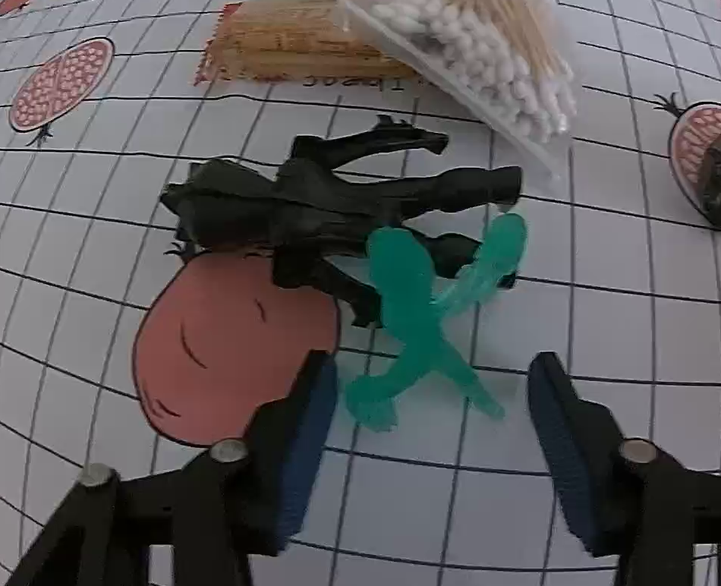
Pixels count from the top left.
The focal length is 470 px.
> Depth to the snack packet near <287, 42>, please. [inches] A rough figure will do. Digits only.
6
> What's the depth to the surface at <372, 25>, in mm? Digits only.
117
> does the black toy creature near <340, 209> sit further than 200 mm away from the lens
no
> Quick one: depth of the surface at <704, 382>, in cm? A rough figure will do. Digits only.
12
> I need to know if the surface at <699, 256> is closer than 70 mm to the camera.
no
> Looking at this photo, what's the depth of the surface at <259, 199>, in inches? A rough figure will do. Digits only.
5
